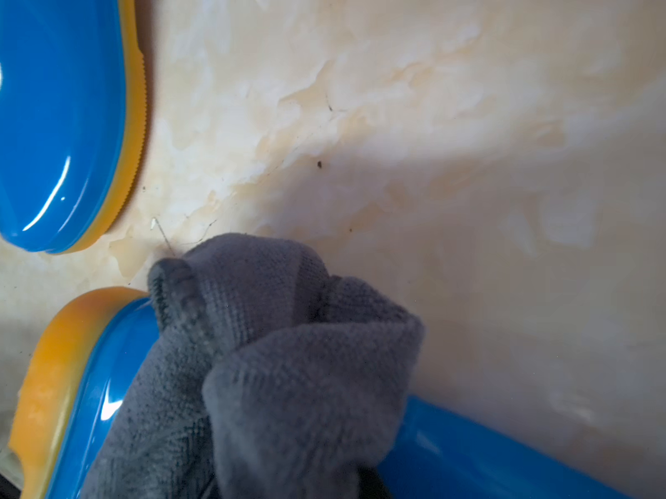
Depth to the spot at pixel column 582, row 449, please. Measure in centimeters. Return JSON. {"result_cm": 9.7}
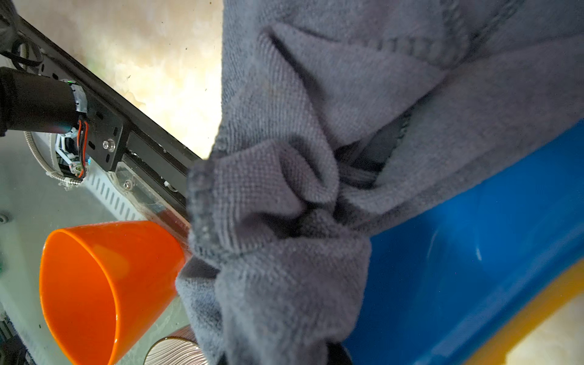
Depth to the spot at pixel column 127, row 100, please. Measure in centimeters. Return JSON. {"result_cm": 26.0}
